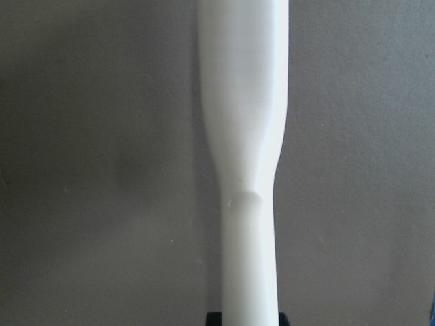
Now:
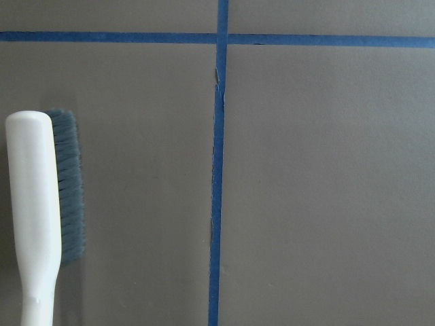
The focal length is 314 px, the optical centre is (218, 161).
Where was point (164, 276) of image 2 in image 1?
[383, 200]
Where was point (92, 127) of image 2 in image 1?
out of view
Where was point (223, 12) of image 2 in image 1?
out of view
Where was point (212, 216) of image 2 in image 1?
out of view
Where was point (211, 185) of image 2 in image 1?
out of view
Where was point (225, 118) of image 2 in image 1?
out of view
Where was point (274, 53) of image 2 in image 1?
out of view
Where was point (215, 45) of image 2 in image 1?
out of view
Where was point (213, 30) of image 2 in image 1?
out of view
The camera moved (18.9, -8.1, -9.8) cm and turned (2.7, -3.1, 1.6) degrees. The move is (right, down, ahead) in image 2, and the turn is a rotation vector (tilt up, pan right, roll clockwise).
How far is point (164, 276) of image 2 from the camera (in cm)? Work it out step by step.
Same point in image 1: (383, 200)
Lens distortion: small
Corrected for the turn = (383, 200) rotated by (-2.7, 3.1, -1.6) degrees = (408, 212)
Shift in x = 408 − 164 = 244 px
Pixels from centre = 408 − 218 = 190 px
Depth = (focal length × move right − pixels from centre × move ahead) ÷ shift = (314 × 18.9 − 190 × (-9.8)) ÷ 244 = (5934.6 − (-1862)) ÷ 244 = 7796.6 ÷ 244 = 32.0 cm
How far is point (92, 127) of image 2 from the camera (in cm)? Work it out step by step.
Same point in image 1: out of view, so can't triangulate
Estimated depth ≈ 31.6 cm
